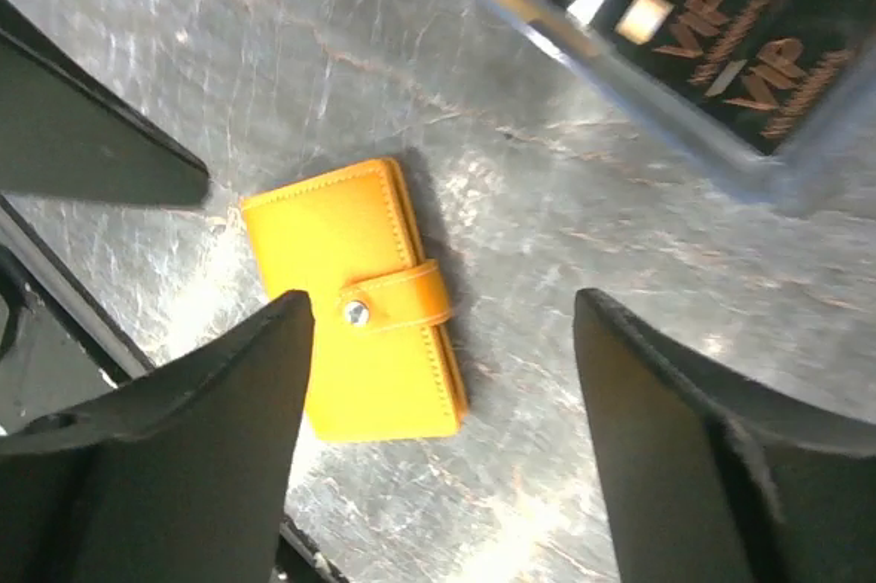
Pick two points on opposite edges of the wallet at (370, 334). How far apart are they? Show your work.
Physical span ≈ 10.4 cm
Endpoints: (318, 177), (405, 438)
Apparent span = √((405 − 318)² + (438 − 177)²) = 275 px
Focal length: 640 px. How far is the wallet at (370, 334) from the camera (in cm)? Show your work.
Distance = focal length × physical span ÷ apparent span = 640 × 10.4 ÷ 275 = 24.2 cm
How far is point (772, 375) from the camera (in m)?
0.194
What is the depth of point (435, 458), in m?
0.262
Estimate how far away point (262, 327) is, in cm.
11.4
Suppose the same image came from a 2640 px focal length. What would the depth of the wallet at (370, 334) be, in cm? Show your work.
Distance = focal length × physical span ÷ apparent span = 2640 × 10.4 ÷ 275 = 99.8 cm
